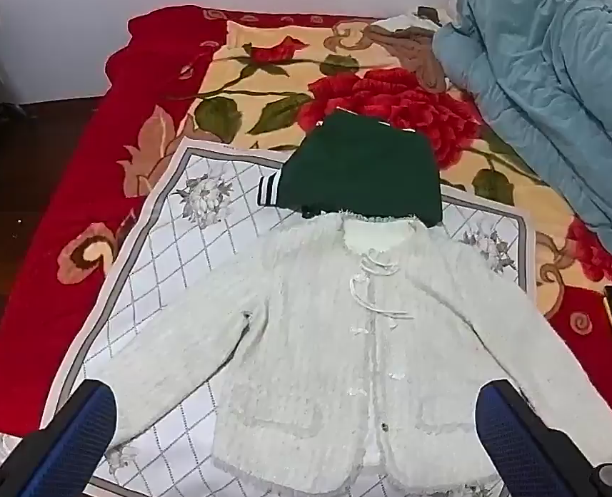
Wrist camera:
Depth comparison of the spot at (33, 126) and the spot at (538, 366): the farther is the spot at (33, 126).
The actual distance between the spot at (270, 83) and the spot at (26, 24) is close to 118.5 centimeters.
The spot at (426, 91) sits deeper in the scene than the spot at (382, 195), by 26.3 centimeters.
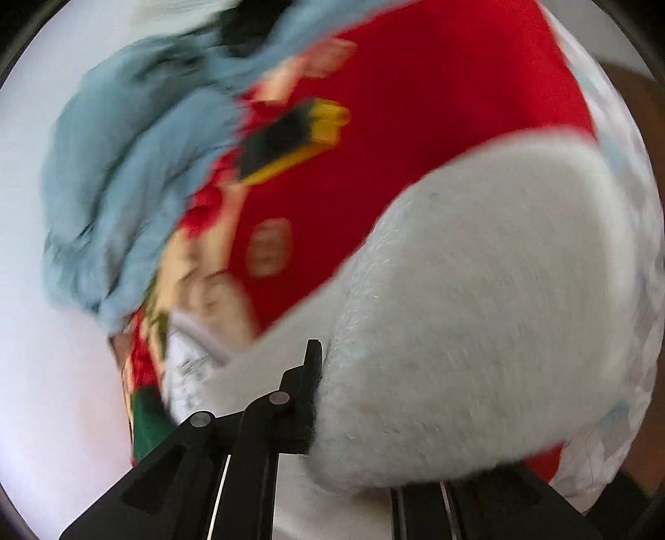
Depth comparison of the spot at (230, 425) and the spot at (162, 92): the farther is the spot at (162, 92).
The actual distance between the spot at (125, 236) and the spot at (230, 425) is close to 45.6 centimeters.
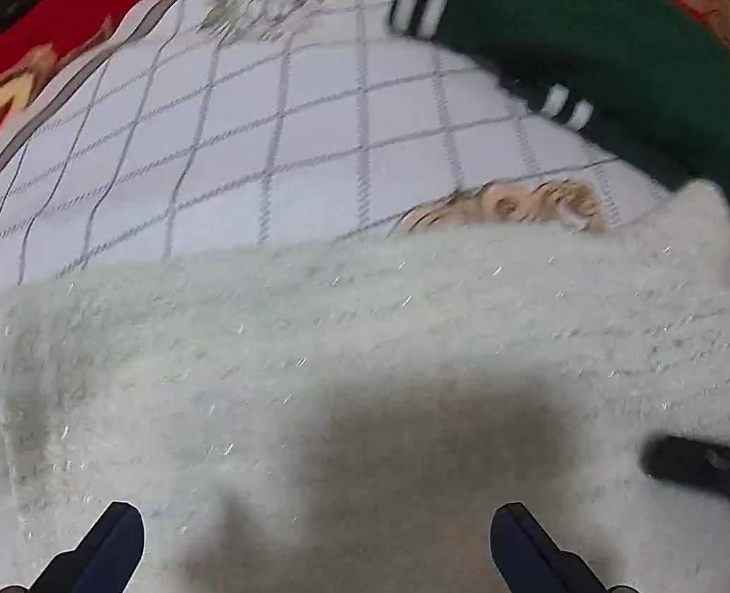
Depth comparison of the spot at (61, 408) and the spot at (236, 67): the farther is the spot at (236, 67).
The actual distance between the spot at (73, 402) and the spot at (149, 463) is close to 5.3 centimeters.
